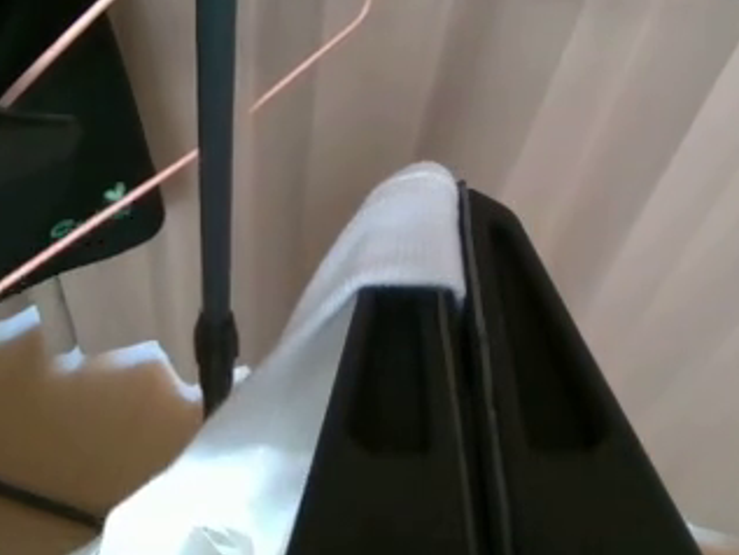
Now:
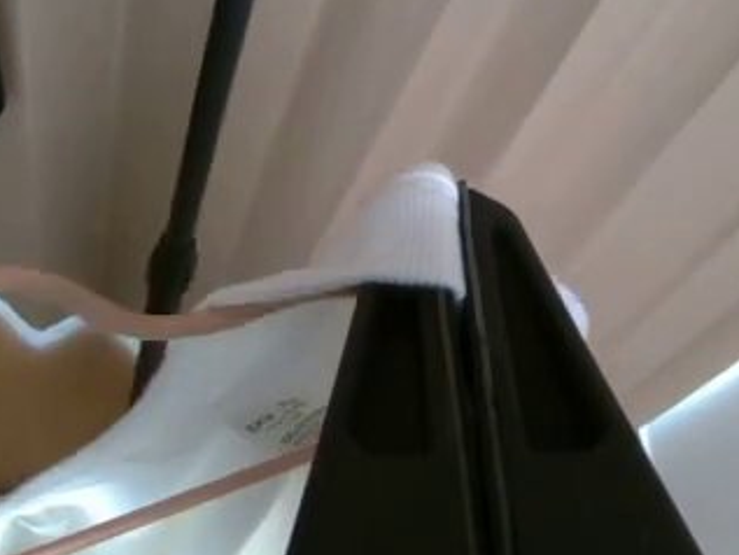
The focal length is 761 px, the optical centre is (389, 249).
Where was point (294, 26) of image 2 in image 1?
[407, 105]
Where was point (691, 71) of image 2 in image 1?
out of view
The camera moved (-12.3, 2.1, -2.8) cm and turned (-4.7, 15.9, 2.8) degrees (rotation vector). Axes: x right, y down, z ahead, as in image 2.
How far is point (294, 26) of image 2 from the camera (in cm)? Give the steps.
Match in image 1: (407, 105)
Lens distortion: small
Without the rotation = (407, 105) rotated by (4.7, -15.9, -2.8) degrees = (181, 37)
Shift in x = 181 - 294 = -113 px
Pixels from centre = 181 - 389 = -208 px
Depth = (focal length * move right - pixels from centre * move ahead) / shift = (761 * (-12.3) - (-208) * (-2.8)) / (-113) = (-9360.3 - 582.4) / (-113) = -9942.7 / (-113) = 88.0 cm
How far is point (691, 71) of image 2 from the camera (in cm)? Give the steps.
Match in image 1: out of view, so can't triangulate
Estimated depth ~ 85.6 cm
